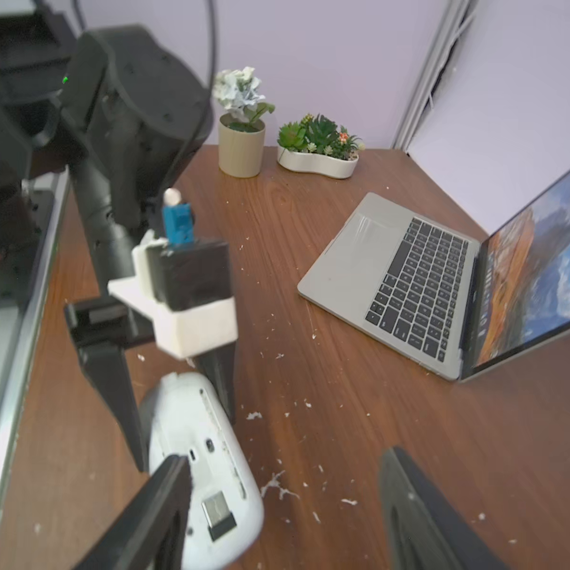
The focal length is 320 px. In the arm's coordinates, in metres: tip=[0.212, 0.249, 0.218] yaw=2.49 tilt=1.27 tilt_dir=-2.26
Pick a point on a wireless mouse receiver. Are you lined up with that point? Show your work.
Wireless mouse receiver: at (221, 517)
Going straight down, the gripper lands at: (249, 546)
Offset right in the image ≈ -0.017 m
Offset up in the image ≈ 0.011 m
Image right, in the arm's axes = (cos(yaw), sin(yaw)) = (cos(2.49), sin(2.49)) = (-0.795, 0.606)
Image up, in the arm's axes = (-sin(yaw), cos(yaw)) = (-0.606, -0.795)
Move = offset right × image right + offset up × image up = -0.017 × (-0.795, 0.606) + 0.011 × (-0.606, -0.795) = (0.007, -0.019) m
Target = tip + move = (0.212, 0.249) + (0.007, -0.019) = (0.219, 0.230) m
Distance to move = √(0.007² + (-0.019)²) = 0.02025 m
Lined up (within 0.02 m)? 0.02025 ≥ 0.02, so no
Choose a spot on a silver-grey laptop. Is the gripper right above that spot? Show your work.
Silver-grey laptop: at (396, 276)
Going straight down, the gripper lands at: (249, 546)
Offset right in the image ≈ 0.198 m
Offset up in the image ≈ 0.308 m
Image right, in the arm's axes = (cos(yaw), sin(yaw)) = (cos(2.49), sin(2.49)) = (-0.795, 0.606)
Image up, in the arm's axes = (-sin(yaw), cos(yaw)) = (-0.606, -0.795)
Move = offset right × image right + offset up × image up = 0.198 × (-0.795, 0.606) + 0.308 × (-0.606, -0.795) = (-0.344, -0.125) m
Target = tip + move = (0.212, 0.249) + (-0.344, -0.125) = (-0.132, 0.124) m
Distance to move = √((-0.344)² + (-0.125)²) = 0.366 m
Lined up (within 0.02 m)? 0.366 ≥ 0.02, so no
